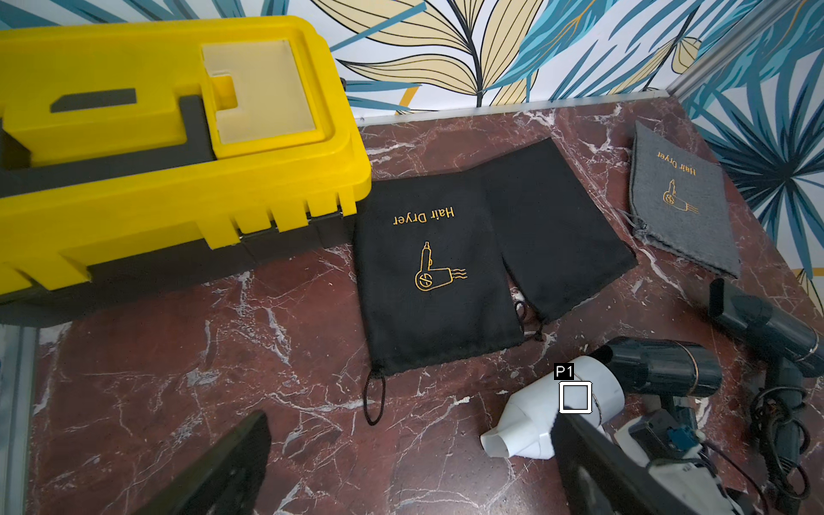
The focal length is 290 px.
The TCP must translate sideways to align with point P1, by 6.8 inches right.
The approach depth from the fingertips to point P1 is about 5.7 inches.
